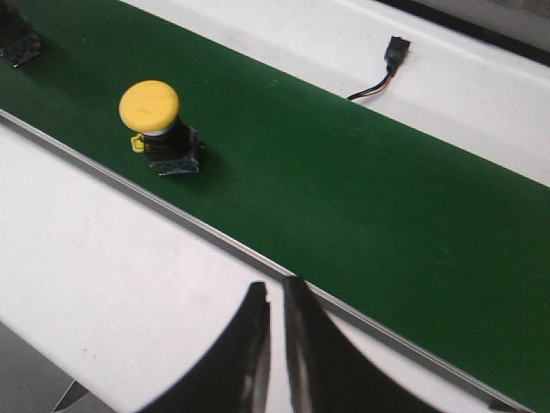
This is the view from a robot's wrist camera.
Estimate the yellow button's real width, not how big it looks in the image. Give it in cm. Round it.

4 centimeters

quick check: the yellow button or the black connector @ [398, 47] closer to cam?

the yellow button

